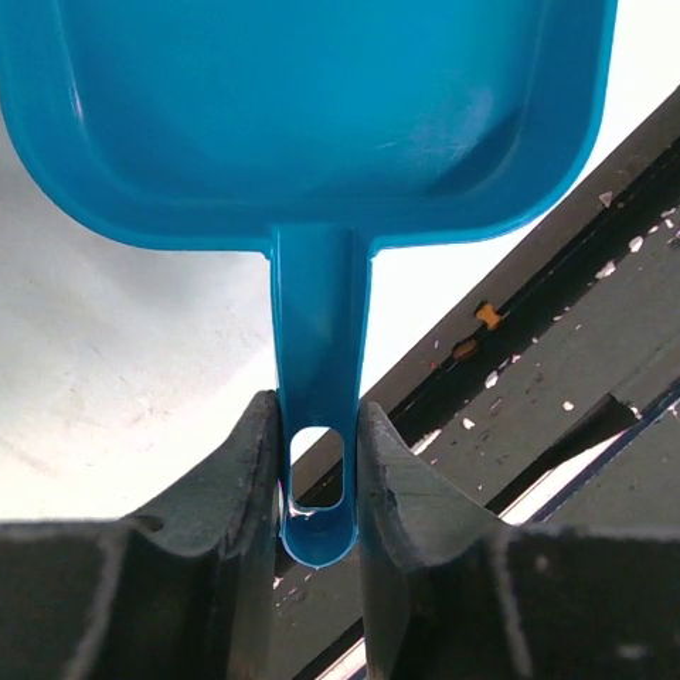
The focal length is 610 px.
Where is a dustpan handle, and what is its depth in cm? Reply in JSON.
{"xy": [322, 254], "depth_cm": 12.5}
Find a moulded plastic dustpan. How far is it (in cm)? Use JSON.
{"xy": [305, 131], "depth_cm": 13.2}
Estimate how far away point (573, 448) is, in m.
0.227
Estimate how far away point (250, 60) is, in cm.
12.8
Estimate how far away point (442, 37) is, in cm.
13.1
